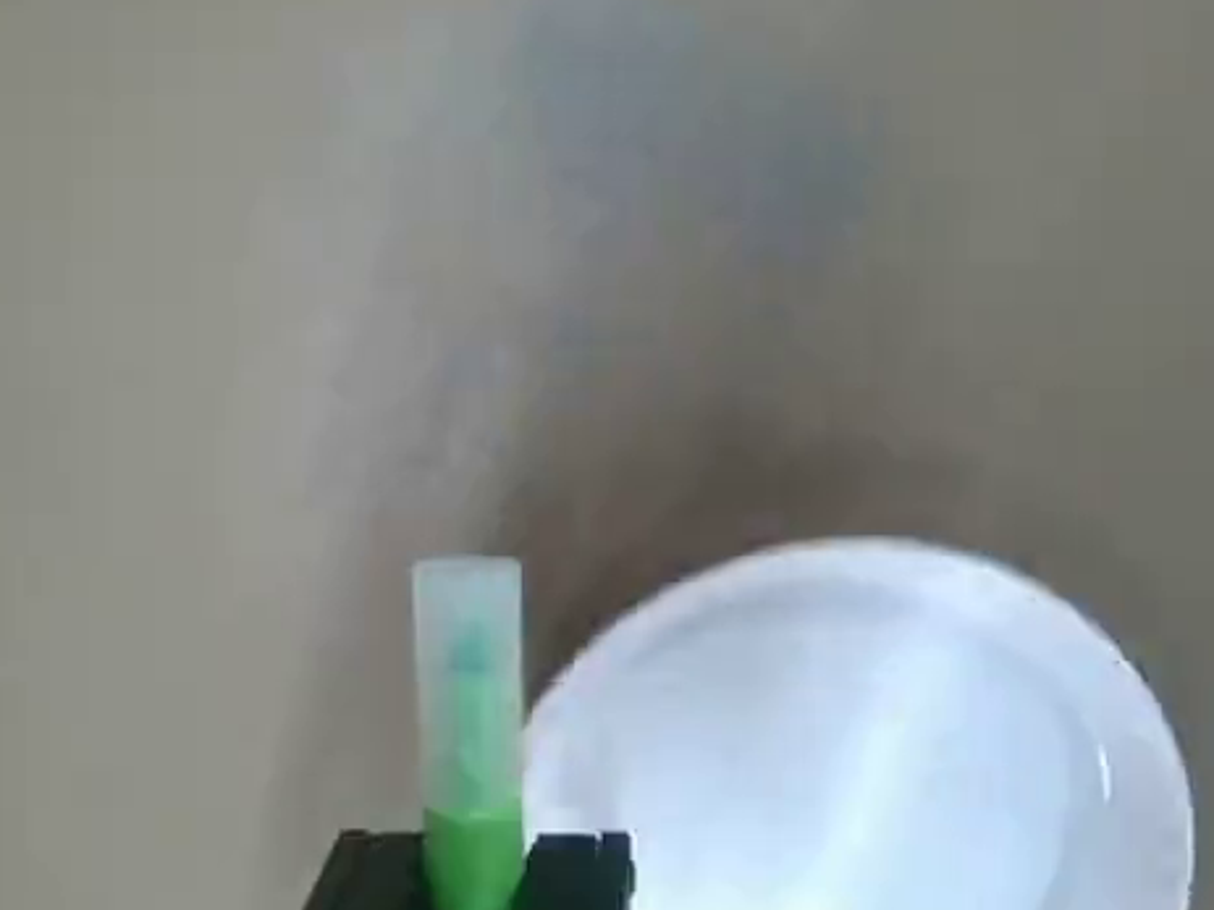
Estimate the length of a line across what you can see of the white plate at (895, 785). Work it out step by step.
Physical span ≈ 17.4 cm
Edges: (553, 686), (1185, 904)
Span in the image = √((1185 - 553)² + (904 - 686)²) = 669 px
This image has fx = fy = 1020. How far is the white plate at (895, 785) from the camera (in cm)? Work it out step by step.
Depth = focal length · physical span / span in the image = 1020 · 17.4 / 669 = 26.5 cm
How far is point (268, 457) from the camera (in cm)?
25.4
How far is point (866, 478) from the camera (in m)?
0.256
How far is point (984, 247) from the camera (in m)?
0.244
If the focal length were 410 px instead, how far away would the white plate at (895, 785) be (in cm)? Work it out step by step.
Depth = focal length · physical span / span in the image = 410 · 17.4 / 669 = 10.7 cm
